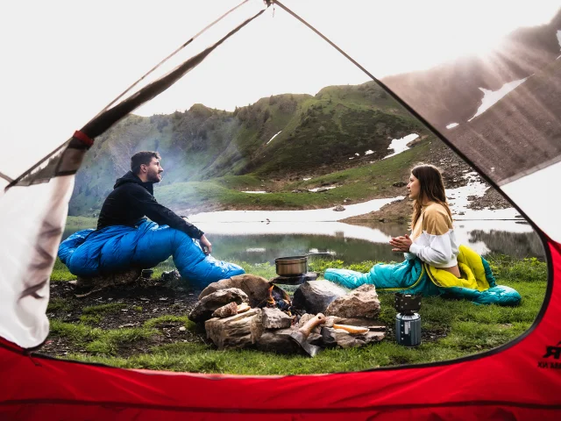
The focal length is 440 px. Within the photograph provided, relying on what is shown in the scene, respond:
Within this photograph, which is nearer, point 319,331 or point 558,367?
point 558,367

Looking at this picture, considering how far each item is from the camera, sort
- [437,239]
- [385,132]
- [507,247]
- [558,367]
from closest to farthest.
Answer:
[558,367]
[437,239]
[507,247]
[385,132]

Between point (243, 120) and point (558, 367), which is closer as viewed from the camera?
point (558, 367)

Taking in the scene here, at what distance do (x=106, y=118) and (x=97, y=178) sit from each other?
111 inches

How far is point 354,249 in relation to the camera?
9.38 meters

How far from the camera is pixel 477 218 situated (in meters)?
11.9

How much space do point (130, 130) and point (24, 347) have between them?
332 cm

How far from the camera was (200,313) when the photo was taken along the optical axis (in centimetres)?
396

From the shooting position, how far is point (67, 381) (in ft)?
7.48

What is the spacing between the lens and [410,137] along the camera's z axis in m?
11.5

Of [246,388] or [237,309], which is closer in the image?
[246,388]

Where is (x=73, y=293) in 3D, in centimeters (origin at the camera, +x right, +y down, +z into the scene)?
(-252, 101, 532)

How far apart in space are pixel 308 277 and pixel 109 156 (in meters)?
2.72

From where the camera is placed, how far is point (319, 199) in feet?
44.2

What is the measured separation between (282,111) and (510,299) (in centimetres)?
735

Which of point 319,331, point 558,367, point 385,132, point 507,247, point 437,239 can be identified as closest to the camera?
point 558,367

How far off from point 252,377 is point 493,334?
227 cm

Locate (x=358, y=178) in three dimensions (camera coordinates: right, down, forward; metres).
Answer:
(2.34, -0.96, 13.07)

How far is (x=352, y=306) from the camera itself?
389 centimetres

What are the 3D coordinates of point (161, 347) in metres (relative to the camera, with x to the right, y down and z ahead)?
(-0.94, 1.08, 3.46)

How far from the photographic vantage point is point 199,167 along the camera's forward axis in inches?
280

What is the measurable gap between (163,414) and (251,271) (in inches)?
204

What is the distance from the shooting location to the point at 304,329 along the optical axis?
3434 mm
